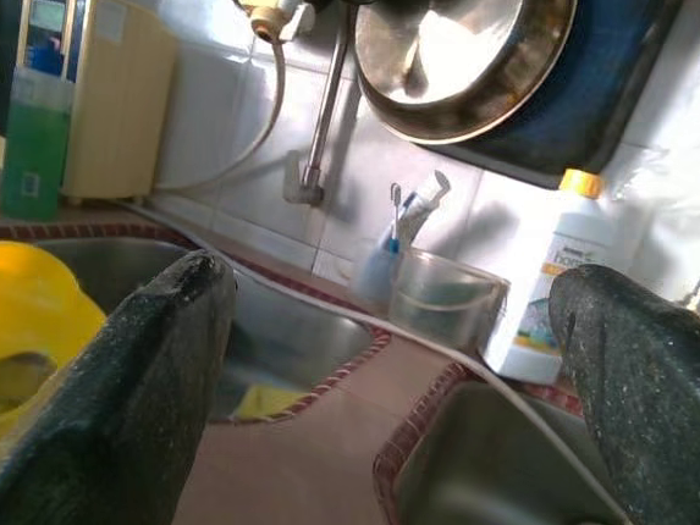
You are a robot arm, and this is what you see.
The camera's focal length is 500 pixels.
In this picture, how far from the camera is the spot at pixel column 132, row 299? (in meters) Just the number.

0.074

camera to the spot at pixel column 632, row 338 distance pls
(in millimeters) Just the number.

75

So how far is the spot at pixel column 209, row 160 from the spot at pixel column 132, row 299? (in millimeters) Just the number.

752

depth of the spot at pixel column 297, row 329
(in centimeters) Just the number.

63.3

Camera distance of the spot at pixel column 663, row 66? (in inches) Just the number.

20.6

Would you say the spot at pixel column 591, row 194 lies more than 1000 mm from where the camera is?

Nope.

